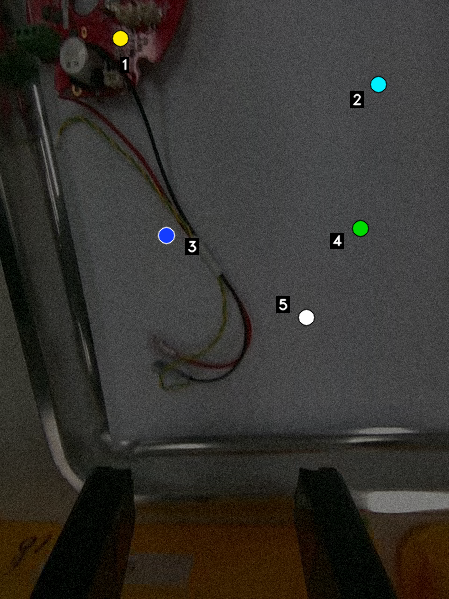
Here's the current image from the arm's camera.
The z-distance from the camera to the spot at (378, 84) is 16.4 cm.
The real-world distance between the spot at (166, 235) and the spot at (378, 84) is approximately 12.1 cm.
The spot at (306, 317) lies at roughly 19.0 cm from the camera.
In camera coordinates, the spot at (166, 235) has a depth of 19.6 cm.
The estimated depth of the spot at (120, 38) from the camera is 17.1 cm.
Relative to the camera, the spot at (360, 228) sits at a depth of 17.7 cm.
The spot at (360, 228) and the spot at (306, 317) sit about 5.1 cm from each other.
